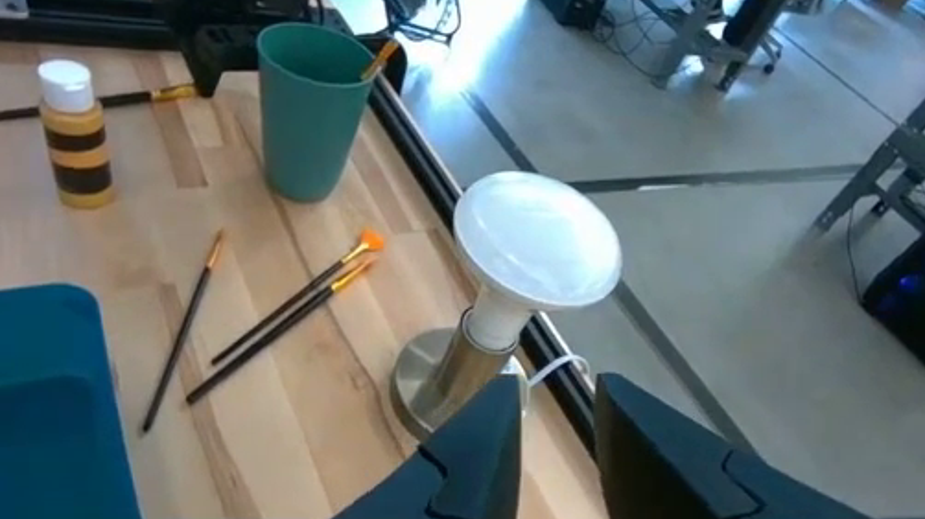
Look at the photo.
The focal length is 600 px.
<question>Is the thin dark-handled brush at (x=345, y=278) less than 60cm away from the gripper tips or not?
A) No
B) Yes</question>
<answer>B)</answer>
<question>Is the dark stick at (x=207, y=271) less than 60cm away from the gripper tips or not?
A) Yes
B) No</question>
<answer>A)</answer>
